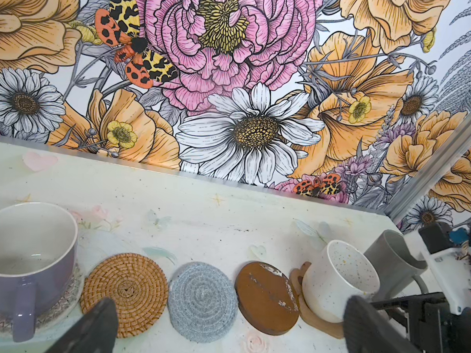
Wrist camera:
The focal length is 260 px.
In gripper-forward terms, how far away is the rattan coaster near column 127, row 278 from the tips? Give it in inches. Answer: 7.9
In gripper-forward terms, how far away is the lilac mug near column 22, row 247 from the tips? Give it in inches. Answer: 7.3
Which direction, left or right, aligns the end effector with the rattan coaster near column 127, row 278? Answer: left
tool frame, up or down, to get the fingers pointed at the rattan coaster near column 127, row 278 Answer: down
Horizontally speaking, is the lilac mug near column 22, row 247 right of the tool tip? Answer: No.
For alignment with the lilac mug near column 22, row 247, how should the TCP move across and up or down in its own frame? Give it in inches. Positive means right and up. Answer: -9.8, -5.6
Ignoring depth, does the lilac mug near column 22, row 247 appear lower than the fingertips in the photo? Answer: No.
